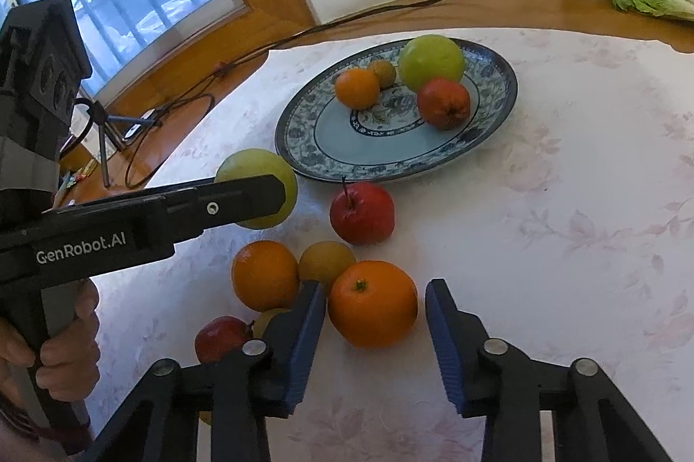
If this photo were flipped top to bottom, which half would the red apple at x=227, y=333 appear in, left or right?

Left.

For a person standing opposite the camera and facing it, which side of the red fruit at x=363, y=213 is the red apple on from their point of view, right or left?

Right.

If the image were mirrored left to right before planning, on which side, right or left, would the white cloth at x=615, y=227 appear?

Left.

